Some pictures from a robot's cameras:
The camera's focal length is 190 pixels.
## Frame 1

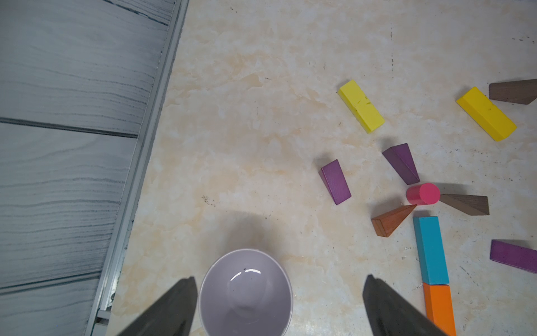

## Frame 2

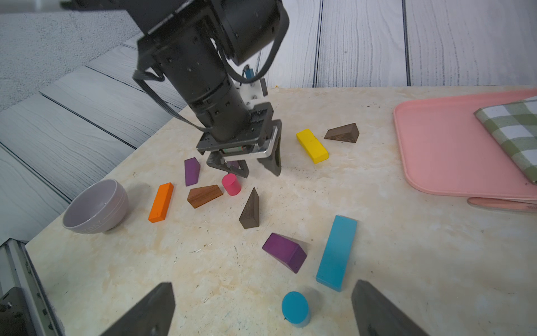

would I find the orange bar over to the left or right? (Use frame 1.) right
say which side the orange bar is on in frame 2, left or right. left
